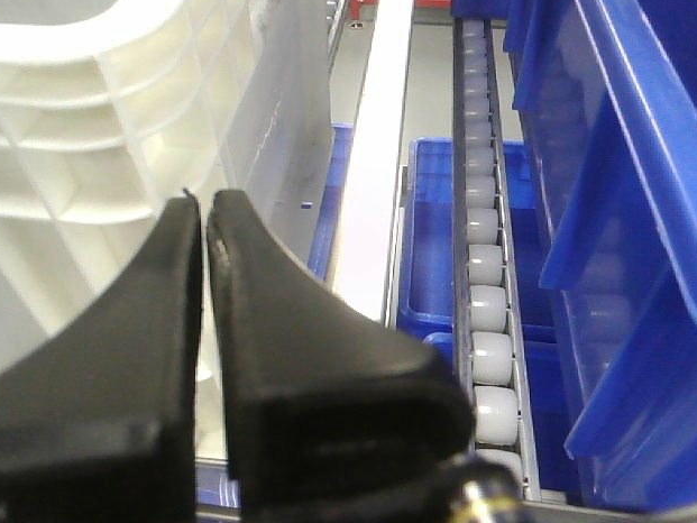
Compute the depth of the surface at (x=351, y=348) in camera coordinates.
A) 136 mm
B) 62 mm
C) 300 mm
B
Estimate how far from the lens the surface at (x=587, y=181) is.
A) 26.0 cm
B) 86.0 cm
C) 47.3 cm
A
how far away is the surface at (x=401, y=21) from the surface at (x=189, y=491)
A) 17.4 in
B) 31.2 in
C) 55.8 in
A
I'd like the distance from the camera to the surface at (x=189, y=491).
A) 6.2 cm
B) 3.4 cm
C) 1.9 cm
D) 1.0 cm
A
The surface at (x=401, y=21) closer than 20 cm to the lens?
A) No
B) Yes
A
